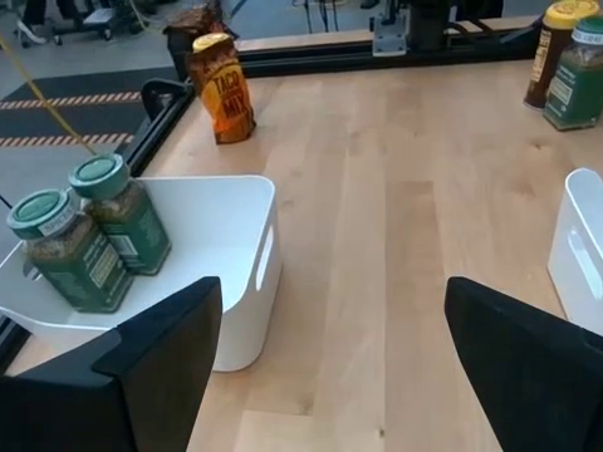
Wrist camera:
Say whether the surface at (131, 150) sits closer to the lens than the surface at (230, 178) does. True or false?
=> false
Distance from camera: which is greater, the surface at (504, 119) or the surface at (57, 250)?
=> the surface at (504, 119)
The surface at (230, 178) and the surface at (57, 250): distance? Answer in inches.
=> 5.5 in
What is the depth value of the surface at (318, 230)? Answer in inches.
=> 15.5 in
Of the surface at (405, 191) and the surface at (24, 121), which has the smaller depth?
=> the surface at (405, 191)
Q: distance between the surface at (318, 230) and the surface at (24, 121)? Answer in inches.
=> 128.8 in
